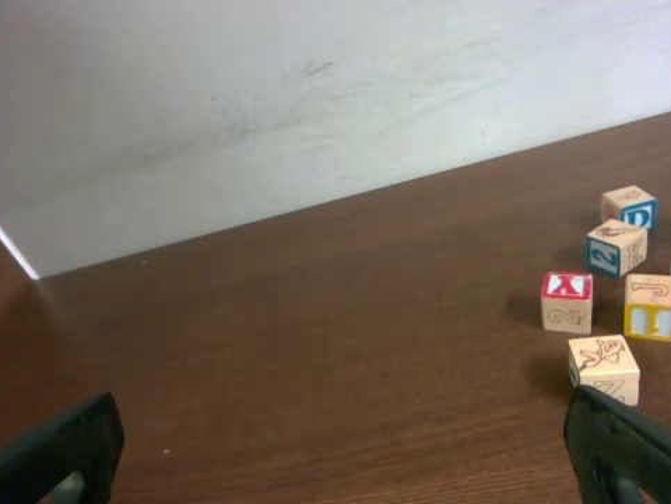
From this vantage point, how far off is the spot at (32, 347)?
0.534 m

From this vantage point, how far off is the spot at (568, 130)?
0.589 m

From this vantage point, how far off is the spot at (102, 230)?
0.689 m

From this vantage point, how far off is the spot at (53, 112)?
0.607 m

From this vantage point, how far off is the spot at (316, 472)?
0.285 m

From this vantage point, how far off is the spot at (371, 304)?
0.415 m

